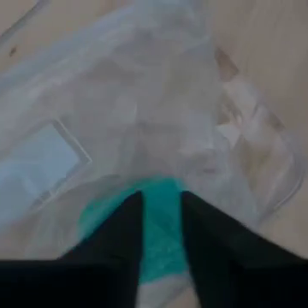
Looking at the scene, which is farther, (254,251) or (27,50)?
(27,50)

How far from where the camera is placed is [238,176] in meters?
0.186

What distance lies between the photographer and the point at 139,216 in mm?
84

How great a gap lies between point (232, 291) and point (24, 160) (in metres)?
0.149

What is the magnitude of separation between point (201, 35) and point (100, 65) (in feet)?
0.222

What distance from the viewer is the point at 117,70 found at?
0.575 feet

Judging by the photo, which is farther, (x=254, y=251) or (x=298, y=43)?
(x=298, y=43)

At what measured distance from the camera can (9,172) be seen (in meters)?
0.170

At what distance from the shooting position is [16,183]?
6.73 inches

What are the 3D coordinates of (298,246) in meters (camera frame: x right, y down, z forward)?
(0.098, 0.063, 0.193)

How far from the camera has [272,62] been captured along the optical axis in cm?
18.6

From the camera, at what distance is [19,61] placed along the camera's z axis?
0.556 ft

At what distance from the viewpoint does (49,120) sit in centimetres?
17.2

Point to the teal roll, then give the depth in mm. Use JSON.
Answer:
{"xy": [159, 231], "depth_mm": 132}

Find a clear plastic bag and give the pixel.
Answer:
[75,111]

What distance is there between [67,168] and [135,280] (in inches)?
4.35

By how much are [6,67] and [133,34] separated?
0.273 feet

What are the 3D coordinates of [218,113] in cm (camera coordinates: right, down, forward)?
(4.1, -2.6, 18.3)

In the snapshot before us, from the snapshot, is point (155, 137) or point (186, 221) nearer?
point (186, 221)
